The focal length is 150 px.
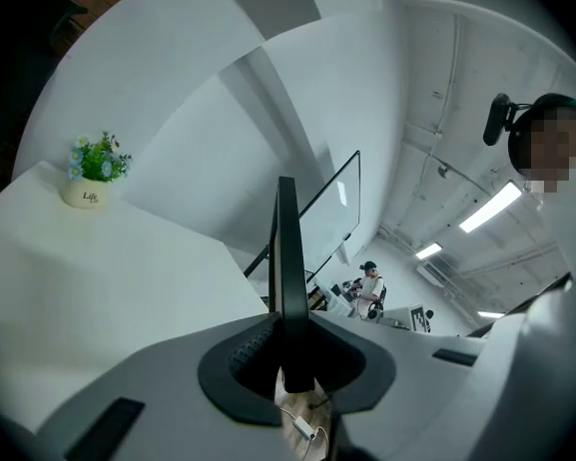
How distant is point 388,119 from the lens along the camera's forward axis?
3.765ft

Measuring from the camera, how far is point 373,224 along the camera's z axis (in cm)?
324.3

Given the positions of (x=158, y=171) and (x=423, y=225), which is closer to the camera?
(x=158, y=171)

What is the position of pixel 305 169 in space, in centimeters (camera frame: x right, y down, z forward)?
(13.4, -46.3, 108.5)

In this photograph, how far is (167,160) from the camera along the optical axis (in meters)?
0.51

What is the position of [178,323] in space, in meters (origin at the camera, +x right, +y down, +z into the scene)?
(-0.219, 0.183, 0.228)

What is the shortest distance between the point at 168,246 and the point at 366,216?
9.125 ft

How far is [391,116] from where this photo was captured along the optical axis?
1152 mm

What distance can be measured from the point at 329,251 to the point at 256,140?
138.0cm

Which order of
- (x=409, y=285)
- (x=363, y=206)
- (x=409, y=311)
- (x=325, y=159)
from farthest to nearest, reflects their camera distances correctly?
(x=409, y=285)
(x=363, y=206)
(x=325, y=159)
(x=409, y=311)

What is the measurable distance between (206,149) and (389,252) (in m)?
5.07

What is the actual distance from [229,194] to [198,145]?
1.021ft

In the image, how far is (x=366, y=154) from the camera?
1.28 metres

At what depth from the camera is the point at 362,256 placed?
14.193 feet

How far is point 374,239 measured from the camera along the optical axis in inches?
174.71

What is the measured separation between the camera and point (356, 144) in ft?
3.53

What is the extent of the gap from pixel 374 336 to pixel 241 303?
47.3 centimetres

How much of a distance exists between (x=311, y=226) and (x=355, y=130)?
31.74 inches

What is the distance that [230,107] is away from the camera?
1.793ft

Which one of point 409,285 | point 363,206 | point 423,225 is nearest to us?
point 363,206

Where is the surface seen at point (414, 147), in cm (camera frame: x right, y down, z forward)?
(172.7, -117.1, 155.4)

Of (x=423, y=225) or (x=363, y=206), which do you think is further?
(x=423, y=225)
